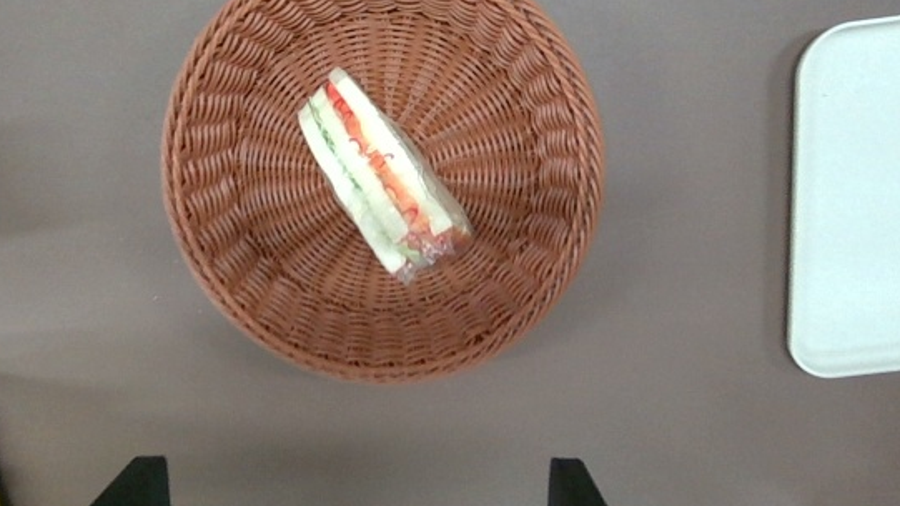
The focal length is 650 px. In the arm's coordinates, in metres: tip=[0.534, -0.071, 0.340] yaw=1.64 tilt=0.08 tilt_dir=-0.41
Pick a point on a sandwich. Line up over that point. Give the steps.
Sandwich: pixel (383, 173)
Spot straight below the gripper: (401, 269)
Error right in the picture ≈ -0.012 m
Error up in the picture ≈ 0.049 m
Picture right, in the arm's axes = (cos(yaw), sin(yaw)) = (cos(1.64), sin(1.64)) = (-0.069, 0.998)
Picture up, in the arm's axes = (-sin(yaw), cos(yaw)) = (-0.998, -0.069)
Move = error right × picture right + error up × picture up = -0.012 × (-0.069, 0.998) + 0.049 × (-0.998, -0.069) = (-0.048, -0.015) m
New position = tip + move = (0.534, -0.071) + (-0.048, -0.015) = (0.486, -0.086) m
Distance to move = √((-0.048)² + (-0.015)²) = 0.050 m
Lined up to begin with (within 0.02 m)? 0.050 ≥ 0.02, so no
